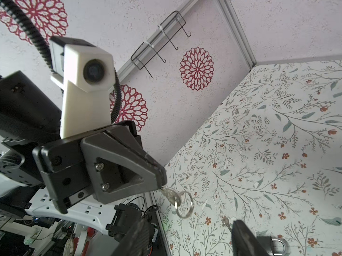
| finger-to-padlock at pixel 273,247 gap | 29 cm |
